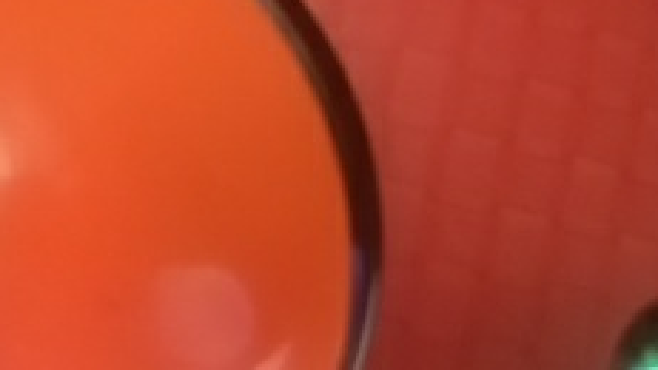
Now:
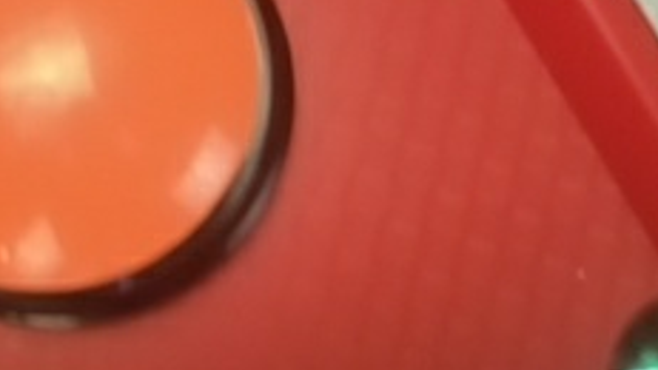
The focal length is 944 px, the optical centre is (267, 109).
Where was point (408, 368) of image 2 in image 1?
out of view
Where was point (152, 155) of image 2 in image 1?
out of view
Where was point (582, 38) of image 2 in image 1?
out of view
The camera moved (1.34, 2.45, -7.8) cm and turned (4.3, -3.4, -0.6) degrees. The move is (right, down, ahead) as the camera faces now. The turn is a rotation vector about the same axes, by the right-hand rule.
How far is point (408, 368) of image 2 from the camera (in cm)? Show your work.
Same point in image 1: out of view, so can't triangulate
Depth ≈ 18.6 cm
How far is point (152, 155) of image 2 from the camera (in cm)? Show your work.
Same point in image 1: out of view, so can't triangulate
Depth ≈ 15.4 cm
